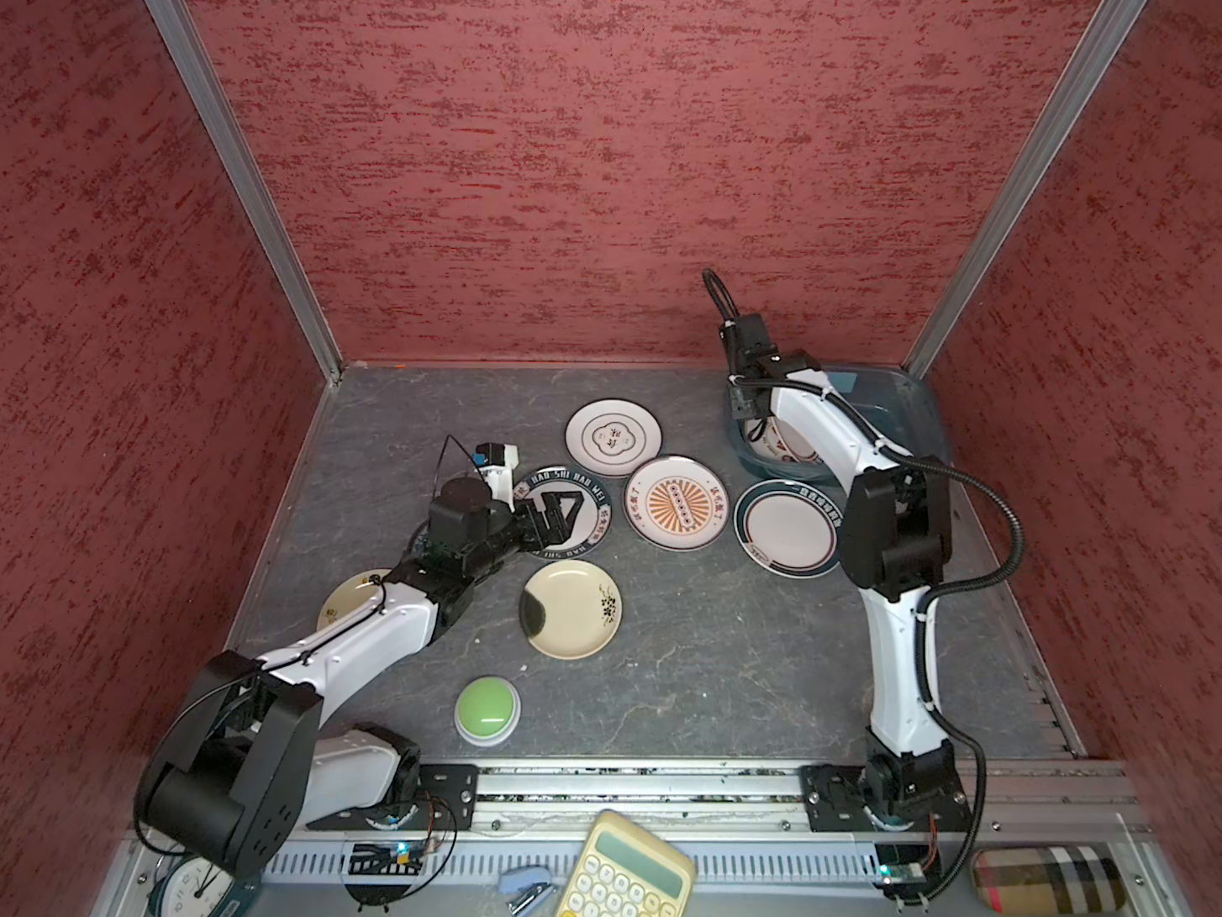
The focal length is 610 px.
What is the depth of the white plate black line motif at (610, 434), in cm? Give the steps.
Physical span ≈ 16.7 cm
Edge pixels: (580, 403), (641, 464)
Span in pixels = √((641 − 580)² + (464 − 403)²) = 86 px
Depth = focal length × physical span / span in pixels = 610 × 16.7 / 86 = 118.5 cm
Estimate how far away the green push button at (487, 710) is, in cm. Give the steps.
Physical span ≈ 9.3 cm
Edge pixels: (462, 685), (512, 735)
Span in pixels = √((512 − 462)² + (735 − 685)²) = 71 px
Depth = focal length × physical span / span in pixels = 610 × 9.3 / 71 = 79.9 cm
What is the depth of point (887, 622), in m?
0.624
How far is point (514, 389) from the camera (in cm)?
121.5
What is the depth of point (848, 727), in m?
0.816
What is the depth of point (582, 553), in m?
0.958
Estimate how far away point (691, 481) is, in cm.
106.0
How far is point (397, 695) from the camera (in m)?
0.835
